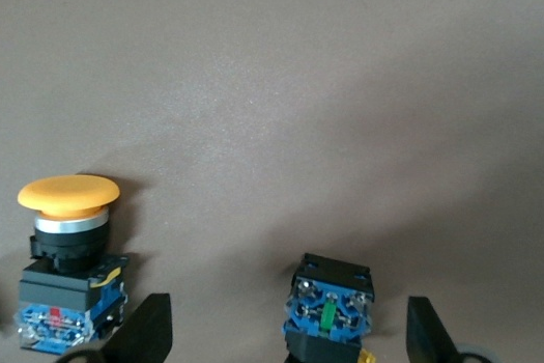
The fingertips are 3 centimetres off the table.
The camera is 18 centimetres above the table.
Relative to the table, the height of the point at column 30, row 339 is 3 centimetres.
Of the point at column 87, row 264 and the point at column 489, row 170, the point at column 489, row 170 is lower.
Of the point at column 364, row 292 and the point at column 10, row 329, the point at column 10, row 329 is lower.
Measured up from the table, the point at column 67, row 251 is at 3 centimetres.
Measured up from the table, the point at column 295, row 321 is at 3 centimetres.
